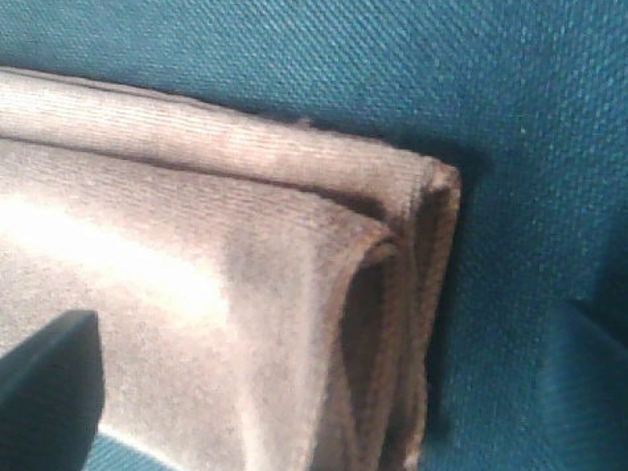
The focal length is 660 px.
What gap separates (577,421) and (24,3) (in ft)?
0.61

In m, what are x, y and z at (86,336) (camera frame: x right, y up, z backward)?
(-0.038, -0.017, -0.114)

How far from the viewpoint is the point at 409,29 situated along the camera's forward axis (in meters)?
0.14

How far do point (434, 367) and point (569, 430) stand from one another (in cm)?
4.1

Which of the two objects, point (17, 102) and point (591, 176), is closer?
point (591, 176)

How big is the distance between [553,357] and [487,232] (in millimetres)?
32

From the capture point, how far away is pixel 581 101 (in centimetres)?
12.8

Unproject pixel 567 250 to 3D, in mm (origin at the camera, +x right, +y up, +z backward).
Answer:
(51, -3, -133)

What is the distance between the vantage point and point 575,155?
13.0 centimetres

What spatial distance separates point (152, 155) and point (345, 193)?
0.05m

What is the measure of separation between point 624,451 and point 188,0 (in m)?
0.14

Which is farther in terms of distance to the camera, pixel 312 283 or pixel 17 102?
pixel 17 102

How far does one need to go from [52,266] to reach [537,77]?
0.12 metres

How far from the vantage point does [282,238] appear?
129 mm

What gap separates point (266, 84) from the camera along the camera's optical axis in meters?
0.16

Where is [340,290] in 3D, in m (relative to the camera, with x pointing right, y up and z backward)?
(0.005, -0.010, -0.119)

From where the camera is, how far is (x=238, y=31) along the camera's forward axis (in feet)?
0.53

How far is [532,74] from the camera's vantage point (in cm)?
13.1

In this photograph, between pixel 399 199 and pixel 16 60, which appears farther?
pixel 16 60

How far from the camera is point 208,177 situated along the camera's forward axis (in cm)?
14.9

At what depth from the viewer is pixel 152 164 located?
15.9 centimetres
